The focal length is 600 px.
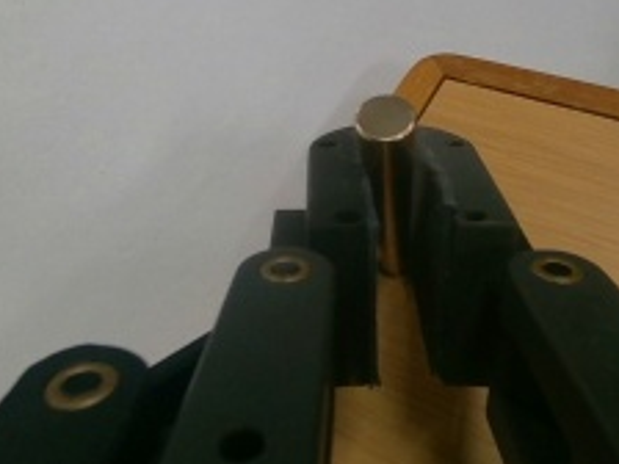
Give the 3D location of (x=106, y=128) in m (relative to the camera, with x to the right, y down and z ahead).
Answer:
(-0.045, -0.023, 0.136)

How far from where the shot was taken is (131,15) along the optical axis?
0.150 metres

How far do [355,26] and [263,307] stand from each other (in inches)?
4.74

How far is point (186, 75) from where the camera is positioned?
146 millimetres

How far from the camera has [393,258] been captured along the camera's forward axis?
0.101 meters

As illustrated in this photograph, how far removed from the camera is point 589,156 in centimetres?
11.0

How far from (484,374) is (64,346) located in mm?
78

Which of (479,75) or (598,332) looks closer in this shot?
(598,332)

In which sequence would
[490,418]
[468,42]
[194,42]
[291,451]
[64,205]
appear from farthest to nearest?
[468,42], [194,42], [64,205], [490,418], [291,451]

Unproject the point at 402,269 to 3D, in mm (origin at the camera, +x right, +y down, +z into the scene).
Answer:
(16, 6, 101)

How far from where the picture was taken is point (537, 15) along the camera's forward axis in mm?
186

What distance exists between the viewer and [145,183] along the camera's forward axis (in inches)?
5.22

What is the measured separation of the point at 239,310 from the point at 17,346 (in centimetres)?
6.8

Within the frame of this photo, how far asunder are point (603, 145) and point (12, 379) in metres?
0.118

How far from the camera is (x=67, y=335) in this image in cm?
11.7

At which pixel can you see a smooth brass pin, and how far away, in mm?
(385,161), 94 mm

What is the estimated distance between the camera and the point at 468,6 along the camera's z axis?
0.589 ft

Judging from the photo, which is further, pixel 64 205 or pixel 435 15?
pixel 435 15
